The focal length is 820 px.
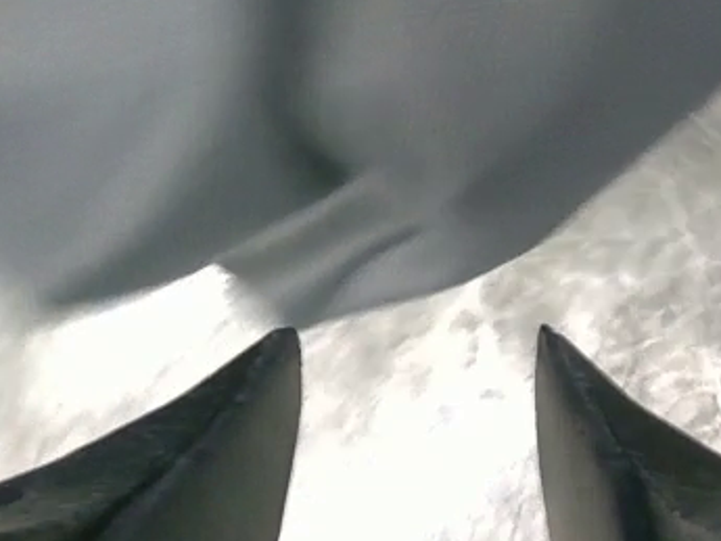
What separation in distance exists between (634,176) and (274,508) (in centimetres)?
15.8

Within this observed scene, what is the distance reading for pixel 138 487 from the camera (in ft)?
0.268

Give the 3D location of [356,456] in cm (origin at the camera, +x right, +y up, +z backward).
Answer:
(-0.1, -6.3, -28.2)

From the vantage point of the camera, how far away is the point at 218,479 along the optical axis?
99mm

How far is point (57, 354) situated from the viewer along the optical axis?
0.299 meters

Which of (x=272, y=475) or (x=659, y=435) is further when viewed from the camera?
(x=272, y=475)

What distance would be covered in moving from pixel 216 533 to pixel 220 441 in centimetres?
1.1

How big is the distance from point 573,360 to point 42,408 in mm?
237

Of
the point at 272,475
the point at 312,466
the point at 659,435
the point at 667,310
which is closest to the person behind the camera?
the point at 659,435

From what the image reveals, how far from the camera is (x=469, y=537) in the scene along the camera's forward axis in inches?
11.03

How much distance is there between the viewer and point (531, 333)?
0.256 m

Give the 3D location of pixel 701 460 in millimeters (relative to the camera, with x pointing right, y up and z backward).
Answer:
(37, -20, -85)

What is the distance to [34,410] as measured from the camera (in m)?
0.308

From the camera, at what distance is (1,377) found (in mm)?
307

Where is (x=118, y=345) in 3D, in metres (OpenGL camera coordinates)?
(-0.083, -0.026, -0.293)

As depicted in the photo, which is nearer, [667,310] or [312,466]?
[667,310]

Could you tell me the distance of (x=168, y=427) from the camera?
0.101 metres

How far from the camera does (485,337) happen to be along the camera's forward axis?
260mm

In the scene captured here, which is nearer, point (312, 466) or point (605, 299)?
point (605, 299)

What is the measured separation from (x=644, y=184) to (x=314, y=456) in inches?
5.60

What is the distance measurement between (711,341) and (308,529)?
0.152 metres

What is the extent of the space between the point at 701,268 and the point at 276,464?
6.29 inches

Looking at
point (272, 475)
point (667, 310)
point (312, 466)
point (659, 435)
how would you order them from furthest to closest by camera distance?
point (312, 466) > point (667, 310) > point (272, 475) > point (659, 435)
